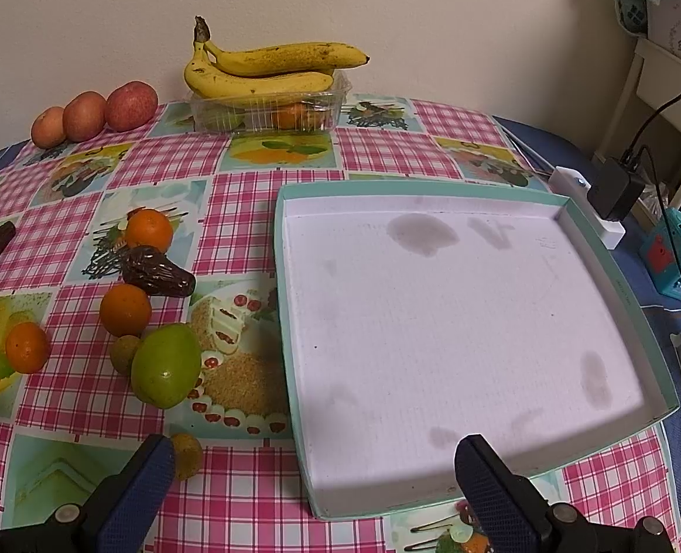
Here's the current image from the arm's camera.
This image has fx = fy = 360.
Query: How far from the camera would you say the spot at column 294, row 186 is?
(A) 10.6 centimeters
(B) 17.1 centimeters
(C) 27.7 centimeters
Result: C
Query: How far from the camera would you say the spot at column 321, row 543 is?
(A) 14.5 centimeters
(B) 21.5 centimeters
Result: A
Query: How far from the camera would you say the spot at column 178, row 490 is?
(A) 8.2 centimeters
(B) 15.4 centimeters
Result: B
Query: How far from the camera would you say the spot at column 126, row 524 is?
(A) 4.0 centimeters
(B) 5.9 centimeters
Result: B
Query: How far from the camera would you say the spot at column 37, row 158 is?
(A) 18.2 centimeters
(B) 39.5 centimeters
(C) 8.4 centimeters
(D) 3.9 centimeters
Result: B
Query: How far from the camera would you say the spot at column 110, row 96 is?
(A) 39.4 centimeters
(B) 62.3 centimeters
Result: A
